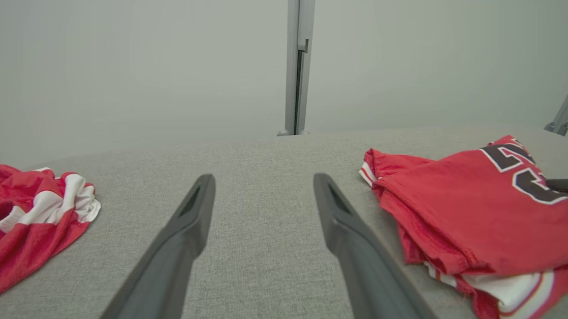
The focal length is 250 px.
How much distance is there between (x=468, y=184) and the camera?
10.13 inches

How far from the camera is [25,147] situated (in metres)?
0.67

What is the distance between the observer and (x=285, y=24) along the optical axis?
662mm

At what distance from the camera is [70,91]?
2.058 feet

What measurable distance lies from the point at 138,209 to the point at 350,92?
0.68 m

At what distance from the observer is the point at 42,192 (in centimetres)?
21.9

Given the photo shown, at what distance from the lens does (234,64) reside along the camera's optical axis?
2.245 feet

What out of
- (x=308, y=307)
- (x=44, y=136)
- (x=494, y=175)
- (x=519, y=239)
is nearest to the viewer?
(x=308, y=307)

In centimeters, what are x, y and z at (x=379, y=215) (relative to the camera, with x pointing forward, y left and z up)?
(26.3, -9.9, -5.8)

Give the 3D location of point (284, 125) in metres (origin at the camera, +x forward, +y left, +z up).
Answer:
(0.806, -0.001, 0.110)

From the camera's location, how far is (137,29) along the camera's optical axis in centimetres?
59.5

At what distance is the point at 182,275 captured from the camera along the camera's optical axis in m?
0.07

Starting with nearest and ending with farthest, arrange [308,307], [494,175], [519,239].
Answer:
[308,307] < [519,239] < [494,175]

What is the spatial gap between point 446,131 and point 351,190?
0.32m

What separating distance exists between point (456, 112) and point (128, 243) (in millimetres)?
1003

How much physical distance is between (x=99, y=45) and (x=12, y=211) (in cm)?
55.8

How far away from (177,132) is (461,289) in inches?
29.27

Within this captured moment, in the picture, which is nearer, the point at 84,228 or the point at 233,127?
the point at 84,228

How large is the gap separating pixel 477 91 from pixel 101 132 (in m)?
1.19

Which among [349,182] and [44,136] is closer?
[349,182]

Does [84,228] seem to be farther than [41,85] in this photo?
No

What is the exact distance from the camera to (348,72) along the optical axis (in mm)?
741

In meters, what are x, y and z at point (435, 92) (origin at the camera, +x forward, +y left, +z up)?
(0.815, -0.482, 0.215)
